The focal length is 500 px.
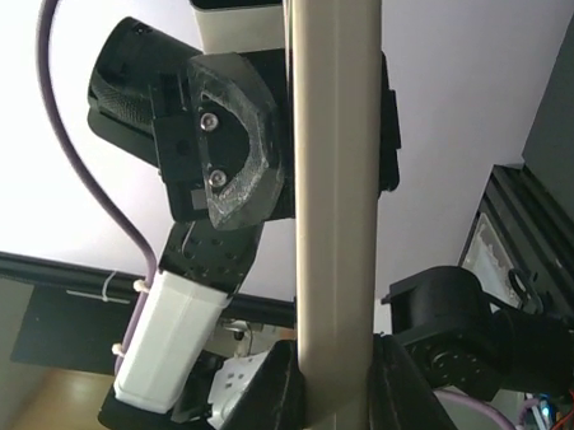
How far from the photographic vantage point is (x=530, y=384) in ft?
1.225

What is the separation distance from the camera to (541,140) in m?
0.528

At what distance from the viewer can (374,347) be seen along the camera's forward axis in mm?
83

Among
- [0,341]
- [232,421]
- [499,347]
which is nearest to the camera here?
[232,421]

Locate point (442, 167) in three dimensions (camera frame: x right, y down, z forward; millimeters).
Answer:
(213, -66, 670)

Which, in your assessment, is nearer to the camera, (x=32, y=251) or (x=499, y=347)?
(x=499, y=347)

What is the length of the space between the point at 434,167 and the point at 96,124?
1.615 ft

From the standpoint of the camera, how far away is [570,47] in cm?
48.7

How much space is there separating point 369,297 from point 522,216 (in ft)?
1.715

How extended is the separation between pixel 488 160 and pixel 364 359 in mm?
640

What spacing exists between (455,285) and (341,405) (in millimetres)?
326

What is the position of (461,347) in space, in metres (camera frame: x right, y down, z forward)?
(0.124, 0.094, 0.350)

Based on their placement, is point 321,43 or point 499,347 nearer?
point 321,43

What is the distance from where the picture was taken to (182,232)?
325mm

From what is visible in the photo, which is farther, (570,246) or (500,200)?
(500,200)

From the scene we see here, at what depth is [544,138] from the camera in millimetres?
522

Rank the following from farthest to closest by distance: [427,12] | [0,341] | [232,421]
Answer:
[0,341]
[427,12]
[232,421]

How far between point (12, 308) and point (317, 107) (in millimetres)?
3877

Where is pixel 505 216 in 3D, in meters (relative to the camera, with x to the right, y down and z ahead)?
(0.262, 0.002, 0.581)

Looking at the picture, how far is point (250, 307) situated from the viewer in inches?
30.18

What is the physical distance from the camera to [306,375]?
0.080 metres

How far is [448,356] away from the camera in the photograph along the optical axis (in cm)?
35.2

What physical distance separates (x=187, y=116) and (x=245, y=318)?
59.5cm
